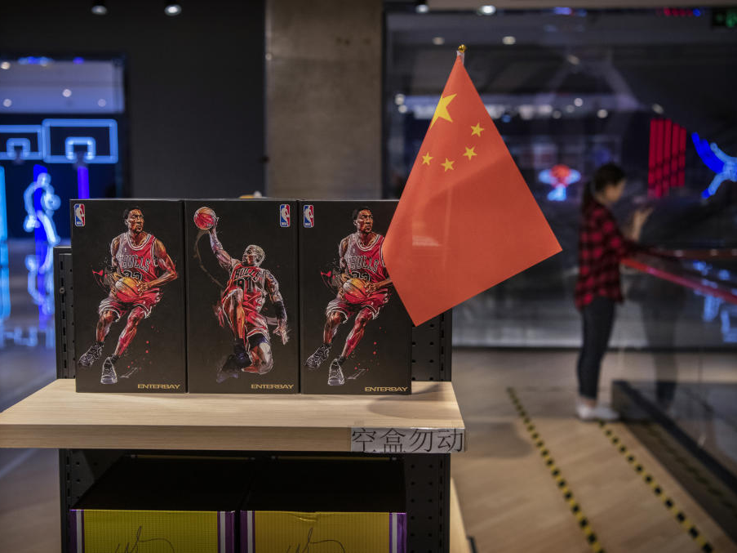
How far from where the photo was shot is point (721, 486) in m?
3.19

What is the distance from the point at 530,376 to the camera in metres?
5.41

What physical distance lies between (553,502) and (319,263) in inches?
94.4

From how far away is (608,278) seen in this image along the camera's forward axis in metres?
4.02

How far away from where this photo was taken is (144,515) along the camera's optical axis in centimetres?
118

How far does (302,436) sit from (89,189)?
9300 mm

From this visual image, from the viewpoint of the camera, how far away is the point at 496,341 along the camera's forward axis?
21.0ft

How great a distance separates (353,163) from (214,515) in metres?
3.53

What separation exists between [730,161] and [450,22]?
2.88 metres

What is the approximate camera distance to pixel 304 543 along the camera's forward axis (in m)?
1.17

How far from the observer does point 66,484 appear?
1.40 meters

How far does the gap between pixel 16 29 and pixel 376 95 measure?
2928 mm

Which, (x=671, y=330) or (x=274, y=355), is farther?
(x=671, y=330)

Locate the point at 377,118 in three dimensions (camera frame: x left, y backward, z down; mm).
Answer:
(-56, -4430, -993)

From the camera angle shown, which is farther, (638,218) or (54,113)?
(54,113)

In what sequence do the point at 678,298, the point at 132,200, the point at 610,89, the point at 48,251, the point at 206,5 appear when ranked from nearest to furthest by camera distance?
1. the point at 132,200
2. the point at 678,298
3. the point at 206,5
4. the point at 610,89
5. the point at 48,251

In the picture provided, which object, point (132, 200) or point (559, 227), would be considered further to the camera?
point (559, 227)

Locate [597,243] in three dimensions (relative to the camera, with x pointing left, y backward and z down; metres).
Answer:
(-1.30, -4.00, -0.19)

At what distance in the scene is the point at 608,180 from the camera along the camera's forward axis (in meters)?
3.99

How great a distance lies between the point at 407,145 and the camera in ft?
20.9

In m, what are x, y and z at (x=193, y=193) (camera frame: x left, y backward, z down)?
(1.39, -5.56, -0.66)

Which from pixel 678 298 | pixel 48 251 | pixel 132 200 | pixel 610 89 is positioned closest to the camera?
pixel 132 200

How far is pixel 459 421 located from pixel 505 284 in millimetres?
5876
